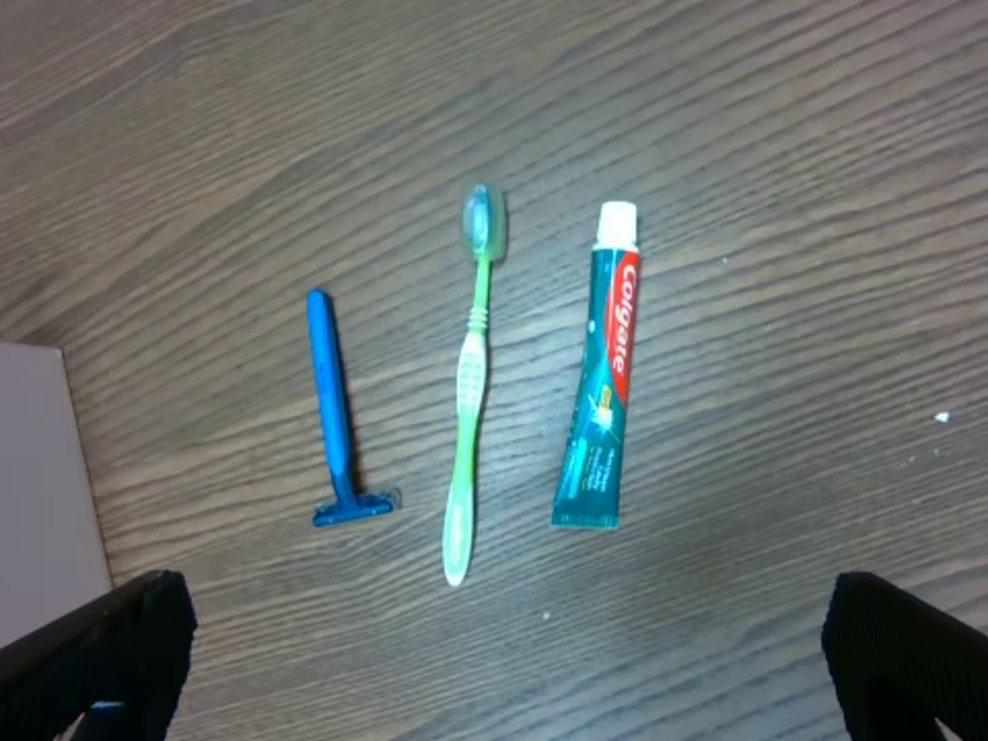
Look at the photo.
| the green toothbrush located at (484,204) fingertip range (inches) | 9 |
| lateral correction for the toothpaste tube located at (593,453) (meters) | right 0.04 |
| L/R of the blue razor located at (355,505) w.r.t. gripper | left |
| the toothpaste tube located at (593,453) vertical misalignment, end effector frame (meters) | down 0.09 |
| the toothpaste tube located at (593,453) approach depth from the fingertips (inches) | 7 |
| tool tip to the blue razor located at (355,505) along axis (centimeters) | 19 |
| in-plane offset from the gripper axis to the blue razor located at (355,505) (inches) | left 3 and down 5 |
